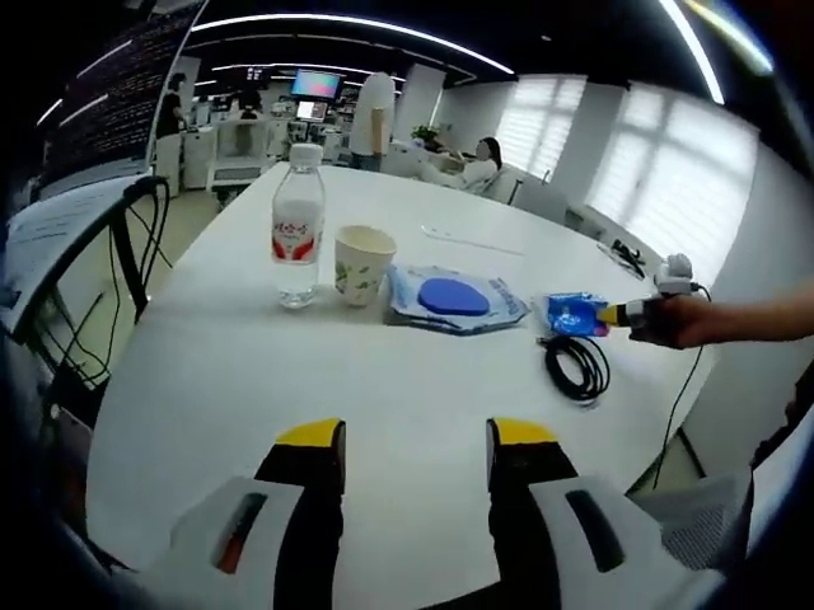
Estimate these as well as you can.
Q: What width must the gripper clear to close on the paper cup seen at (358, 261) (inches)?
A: 2.2 inches
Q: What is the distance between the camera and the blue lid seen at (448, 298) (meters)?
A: 0.374 meters
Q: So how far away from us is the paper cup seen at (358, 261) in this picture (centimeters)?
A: 27.6 centimeters
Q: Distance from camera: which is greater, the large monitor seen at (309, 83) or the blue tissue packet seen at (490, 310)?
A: the large monitor
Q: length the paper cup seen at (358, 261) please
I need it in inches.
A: 3.6 inches
